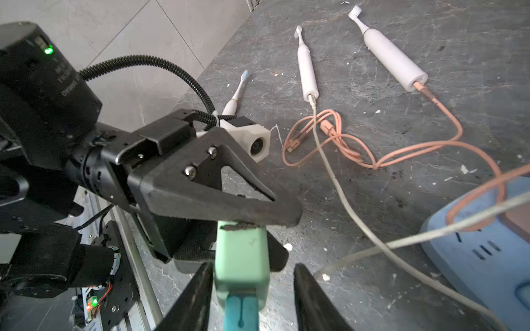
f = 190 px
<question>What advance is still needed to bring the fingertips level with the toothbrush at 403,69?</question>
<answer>approx. 21.6 cm</answer>
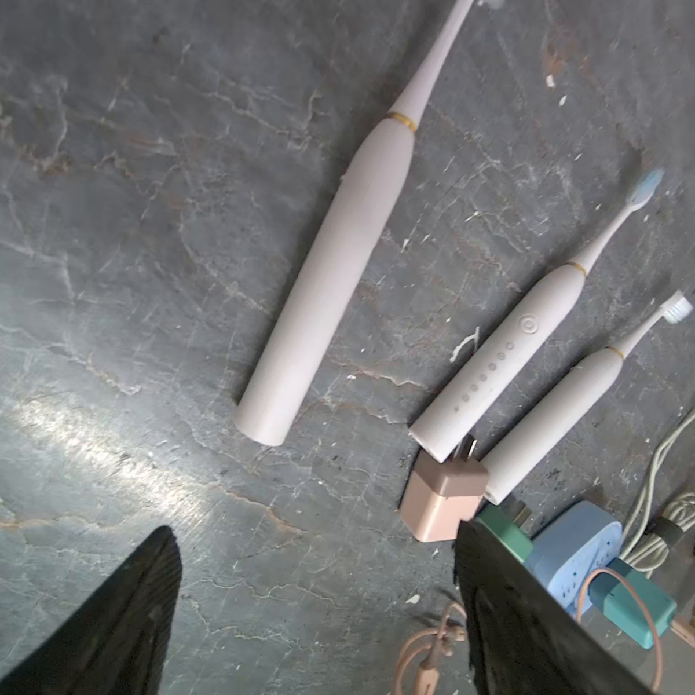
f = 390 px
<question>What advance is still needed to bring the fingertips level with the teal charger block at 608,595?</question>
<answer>approx. 13.5 cm</answer>
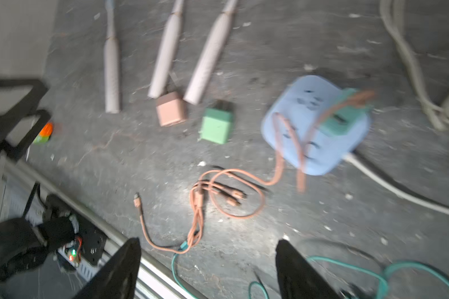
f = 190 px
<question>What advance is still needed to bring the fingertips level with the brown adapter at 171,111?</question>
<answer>approx. 23.1 cm</answer>
